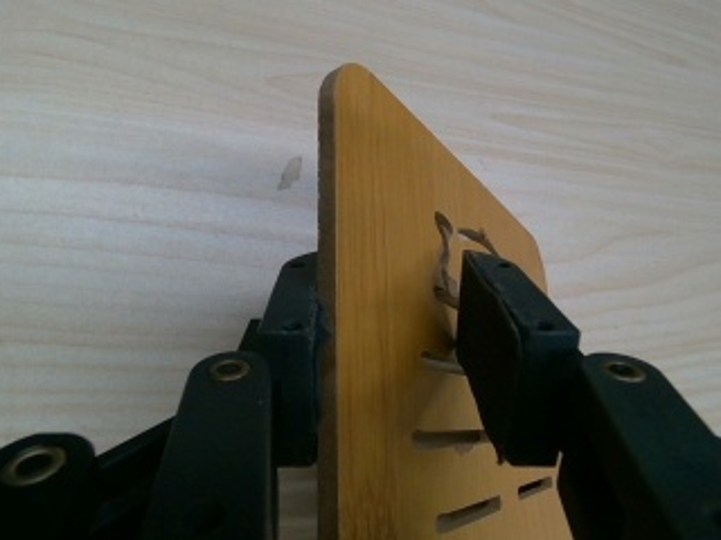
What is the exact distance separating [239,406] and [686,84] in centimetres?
32.0

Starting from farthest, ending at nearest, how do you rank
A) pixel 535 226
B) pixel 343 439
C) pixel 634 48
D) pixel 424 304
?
1. pixel 634 48
2. pixel 535 226
3. pixel 424 304
4. pixel 343 439

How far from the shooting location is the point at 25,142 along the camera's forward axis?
0.489 ft

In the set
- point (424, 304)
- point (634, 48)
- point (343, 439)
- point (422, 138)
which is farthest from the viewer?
point (634, 48)

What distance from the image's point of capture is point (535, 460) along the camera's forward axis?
3.17 inches

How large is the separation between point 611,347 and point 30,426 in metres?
0.205

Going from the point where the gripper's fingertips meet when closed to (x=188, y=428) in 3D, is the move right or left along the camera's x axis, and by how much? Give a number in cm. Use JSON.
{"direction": "left", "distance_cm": 3.0}

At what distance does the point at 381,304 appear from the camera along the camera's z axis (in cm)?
9.1

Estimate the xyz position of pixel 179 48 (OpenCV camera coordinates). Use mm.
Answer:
(-66, -81, 177)

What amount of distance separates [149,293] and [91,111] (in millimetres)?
65

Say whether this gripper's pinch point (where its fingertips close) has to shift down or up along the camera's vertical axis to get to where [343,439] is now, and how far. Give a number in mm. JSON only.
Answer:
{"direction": "down", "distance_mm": 18}

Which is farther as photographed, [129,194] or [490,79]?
[490,79]

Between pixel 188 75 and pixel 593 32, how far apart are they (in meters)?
0.217

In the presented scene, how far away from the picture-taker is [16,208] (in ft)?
0.468

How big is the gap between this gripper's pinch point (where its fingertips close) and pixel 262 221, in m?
0.072

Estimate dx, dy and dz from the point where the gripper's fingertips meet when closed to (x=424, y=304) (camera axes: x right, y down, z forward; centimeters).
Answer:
(0.6, 0.0, -0.7)

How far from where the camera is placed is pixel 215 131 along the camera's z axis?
0.172m

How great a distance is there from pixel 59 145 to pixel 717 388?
275mm

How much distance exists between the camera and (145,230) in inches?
6.03

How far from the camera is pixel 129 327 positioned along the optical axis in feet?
0.470

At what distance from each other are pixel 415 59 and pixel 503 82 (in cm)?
4.5

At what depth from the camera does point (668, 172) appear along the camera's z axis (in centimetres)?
25.0

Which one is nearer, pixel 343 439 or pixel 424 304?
pixel 343 439

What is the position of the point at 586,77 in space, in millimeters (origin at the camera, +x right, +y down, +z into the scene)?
(116, -99, 251)

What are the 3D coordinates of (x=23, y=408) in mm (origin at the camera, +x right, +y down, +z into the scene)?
(-90, 37, 128)

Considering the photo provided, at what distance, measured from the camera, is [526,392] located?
0.252ft
